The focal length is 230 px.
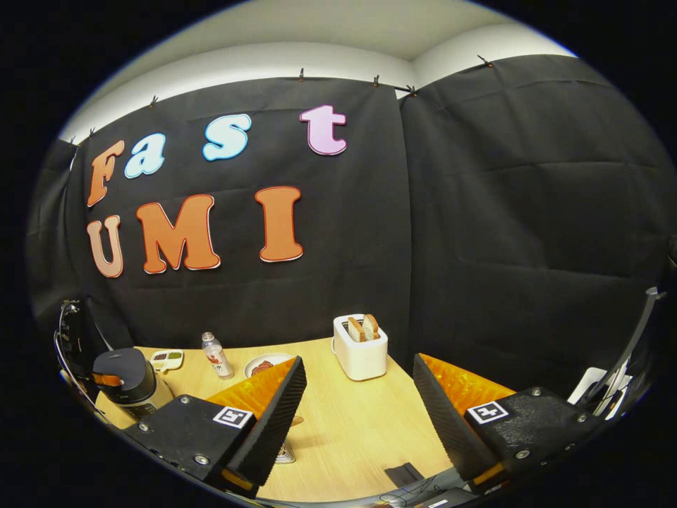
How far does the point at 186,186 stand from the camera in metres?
0.637

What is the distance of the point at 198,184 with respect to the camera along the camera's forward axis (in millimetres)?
651

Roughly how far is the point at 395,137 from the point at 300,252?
669 millimetres

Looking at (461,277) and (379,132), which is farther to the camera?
(379,132)

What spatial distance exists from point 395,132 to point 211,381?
1265 millimetres

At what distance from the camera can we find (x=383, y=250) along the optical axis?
34.40 inches

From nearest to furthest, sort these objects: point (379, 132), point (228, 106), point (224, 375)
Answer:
1. point (224, 375)
2. point (228, 106)
3. point (379, 132)

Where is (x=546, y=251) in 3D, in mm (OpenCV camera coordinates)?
(567, -13, 428)

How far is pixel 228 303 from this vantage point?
2.442ft

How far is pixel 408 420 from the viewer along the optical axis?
1.191 ft

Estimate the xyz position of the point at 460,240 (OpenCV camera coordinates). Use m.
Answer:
(0.418, -0.056, 0.697)

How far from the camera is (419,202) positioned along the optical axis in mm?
855

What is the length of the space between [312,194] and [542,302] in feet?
2.776

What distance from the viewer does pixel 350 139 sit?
0.781m

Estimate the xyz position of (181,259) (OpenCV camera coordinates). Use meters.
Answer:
(-0.564, 0.017, 0.672)

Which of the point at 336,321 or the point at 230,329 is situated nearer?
the point at 336,321

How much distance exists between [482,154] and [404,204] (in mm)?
393

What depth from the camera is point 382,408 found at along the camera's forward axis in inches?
16.56

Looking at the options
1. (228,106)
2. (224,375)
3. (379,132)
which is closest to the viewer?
(224,375)

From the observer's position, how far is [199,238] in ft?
2.234

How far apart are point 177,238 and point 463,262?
1006 mm

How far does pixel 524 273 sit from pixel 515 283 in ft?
0.152
